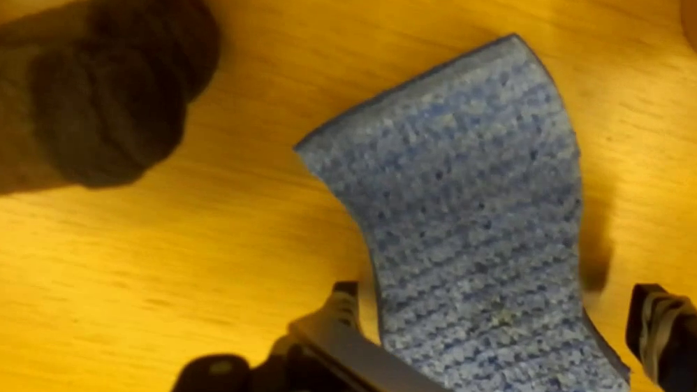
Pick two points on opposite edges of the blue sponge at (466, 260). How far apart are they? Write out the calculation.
Actual size ≈ 6.2 cm
Opposite edges: (377, 300), (582, 208)
Apparent size = sqrt((582 - 377)^2 + (300 - 208)^2) = 225 px
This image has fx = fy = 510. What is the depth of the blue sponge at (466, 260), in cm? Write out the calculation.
Distance = focal length * actual size / apparent size = 510 * 6.2 / 225 = 14.1 cm
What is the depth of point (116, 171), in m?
0.10
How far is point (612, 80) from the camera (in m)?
0.14
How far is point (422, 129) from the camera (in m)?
0.13
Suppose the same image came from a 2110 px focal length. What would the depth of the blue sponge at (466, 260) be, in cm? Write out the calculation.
Distance = focal length * actual size / apparent size = 2110 * 6.2 / 225 = 58.1 cm
